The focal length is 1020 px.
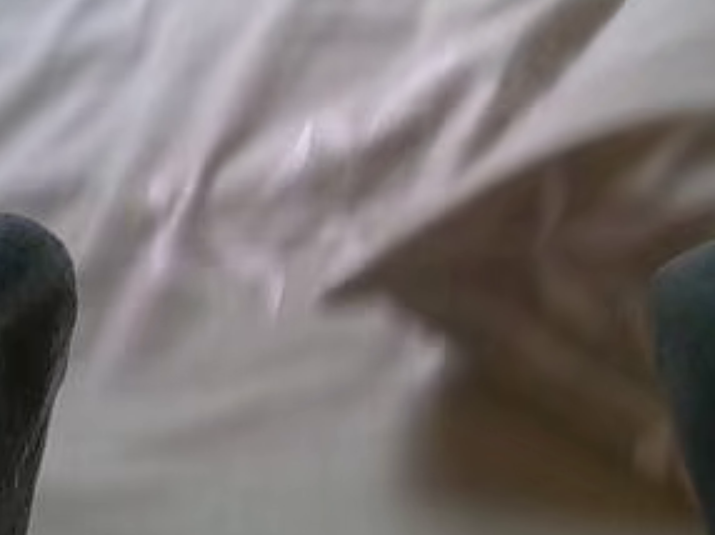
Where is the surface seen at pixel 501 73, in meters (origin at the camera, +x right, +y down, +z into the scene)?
(0.064, -0.087, 0.455)

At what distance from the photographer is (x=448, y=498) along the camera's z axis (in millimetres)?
355

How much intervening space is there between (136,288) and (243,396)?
0.071m

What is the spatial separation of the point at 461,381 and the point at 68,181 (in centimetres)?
20.5

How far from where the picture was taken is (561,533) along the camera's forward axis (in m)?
0.344

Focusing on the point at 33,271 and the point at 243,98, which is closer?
the point at 33,271

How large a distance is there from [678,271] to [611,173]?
21.6cm

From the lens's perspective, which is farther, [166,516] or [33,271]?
[166,516]

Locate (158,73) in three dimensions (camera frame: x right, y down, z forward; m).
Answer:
(-0.099, -0.096, 0.488)

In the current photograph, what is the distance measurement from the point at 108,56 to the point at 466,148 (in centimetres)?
19.3

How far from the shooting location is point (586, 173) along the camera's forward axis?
314 millimetres

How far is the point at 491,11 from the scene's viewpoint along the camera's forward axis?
483 millimetres

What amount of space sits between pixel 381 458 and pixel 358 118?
162 mm

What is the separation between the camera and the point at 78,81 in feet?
1.620

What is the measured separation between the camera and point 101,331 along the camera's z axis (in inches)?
16.10

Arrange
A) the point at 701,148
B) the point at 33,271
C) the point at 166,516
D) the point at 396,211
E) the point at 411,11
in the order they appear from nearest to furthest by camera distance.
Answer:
the point at 33,271, the point at 701,148, the point at 166,516, the point at 396,211, the point at 411,11

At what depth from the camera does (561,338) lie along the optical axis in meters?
0.348

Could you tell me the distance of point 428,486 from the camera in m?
0.359

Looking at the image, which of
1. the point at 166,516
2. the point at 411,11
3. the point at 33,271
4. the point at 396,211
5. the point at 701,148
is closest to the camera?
the point at 33,271

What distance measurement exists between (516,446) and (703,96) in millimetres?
137

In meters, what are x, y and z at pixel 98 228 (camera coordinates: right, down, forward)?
(-0.115, -0.017, 0.437)

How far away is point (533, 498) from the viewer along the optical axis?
0.352 m
